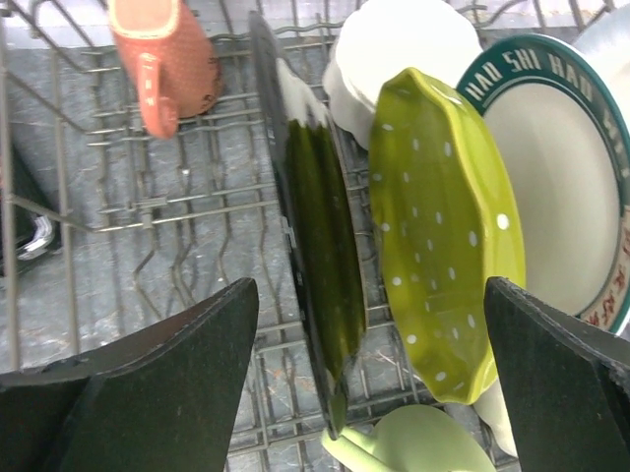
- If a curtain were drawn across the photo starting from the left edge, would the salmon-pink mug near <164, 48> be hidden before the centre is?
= yes
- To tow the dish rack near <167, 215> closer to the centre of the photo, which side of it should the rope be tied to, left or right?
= right
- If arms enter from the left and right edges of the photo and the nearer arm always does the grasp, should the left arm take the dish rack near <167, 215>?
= yes
